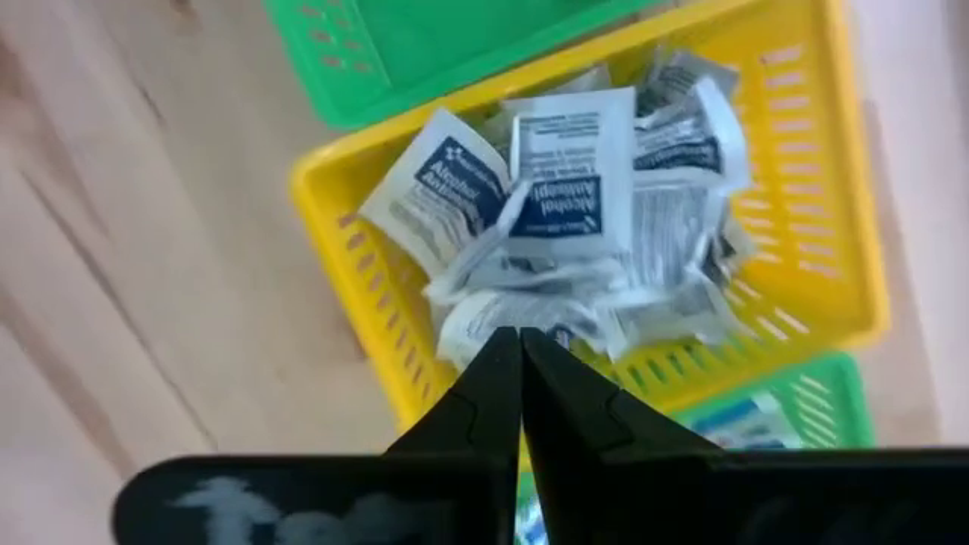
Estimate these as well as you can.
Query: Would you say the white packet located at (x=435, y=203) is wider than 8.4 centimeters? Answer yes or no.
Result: No
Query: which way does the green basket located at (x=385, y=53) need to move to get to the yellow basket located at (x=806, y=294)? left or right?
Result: right
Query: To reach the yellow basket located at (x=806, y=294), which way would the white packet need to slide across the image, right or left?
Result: right
